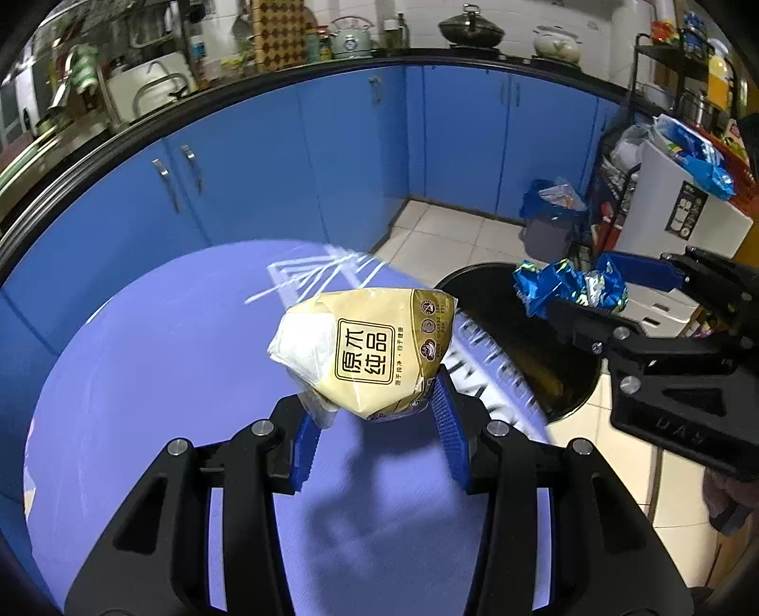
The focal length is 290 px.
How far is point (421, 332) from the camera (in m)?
0.113
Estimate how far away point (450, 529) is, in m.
0.124
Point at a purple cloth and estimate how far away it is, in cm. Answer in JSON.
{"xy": [380, 533], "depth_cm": 12.6}
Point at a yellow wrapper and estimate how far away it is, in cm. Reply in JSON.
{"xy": [370, 349], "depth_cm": 10.7}
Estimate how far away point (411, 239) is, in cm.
127.3
